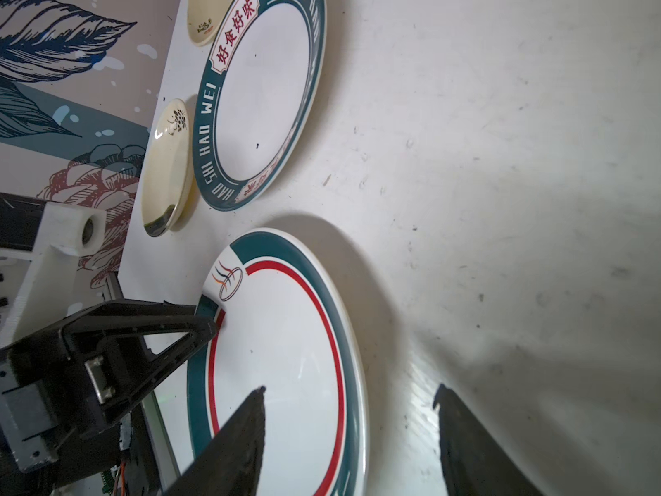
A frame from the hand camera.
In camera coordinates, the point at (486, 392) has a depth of 10.0 cm.
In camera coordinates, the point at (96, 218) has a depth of 21.0 cm.
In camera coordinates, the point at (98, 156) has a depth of 50.4 cm.
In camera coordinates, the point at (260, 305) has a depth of 19.7 cm.
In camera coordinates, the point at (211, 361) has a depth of 23.4 cm.
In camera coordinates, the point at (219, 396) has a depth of 22.5 cm.
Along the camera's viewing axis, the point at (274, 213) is 20.5 cm out.
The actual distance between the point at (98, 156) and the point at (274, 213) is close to 48.0 cm.
